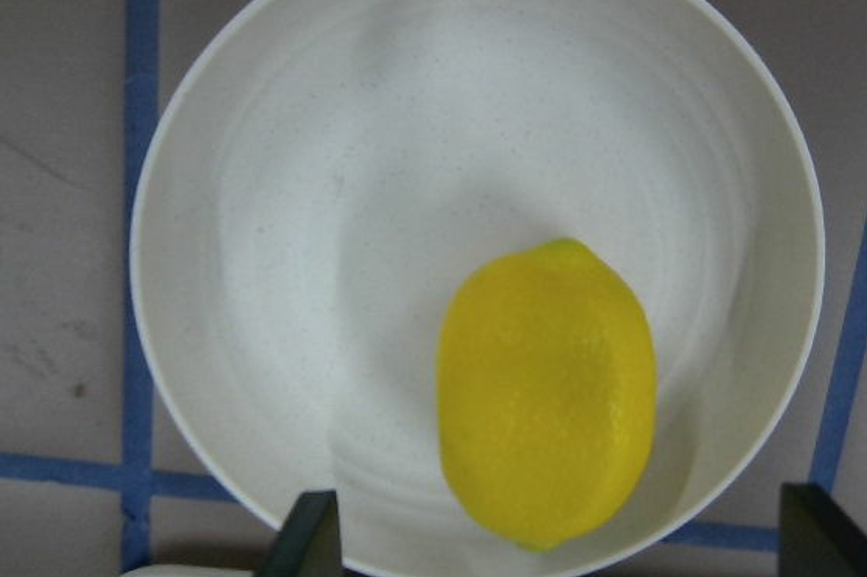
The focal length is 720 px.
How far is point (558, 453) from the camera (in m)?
0.182
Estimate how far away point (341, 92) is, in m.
0.213
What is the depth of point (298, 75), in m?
0.208
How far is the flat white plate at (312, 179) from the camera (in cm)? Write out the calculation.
Actual size ~ 19.5 cm
Edge pixels: (131, 255), (822, 255)
Size in the image = 822 - 131 = 691 px
Distance = focal length * actual size / size in the image = 720 * 19.5 / 691 = 20.3 cm
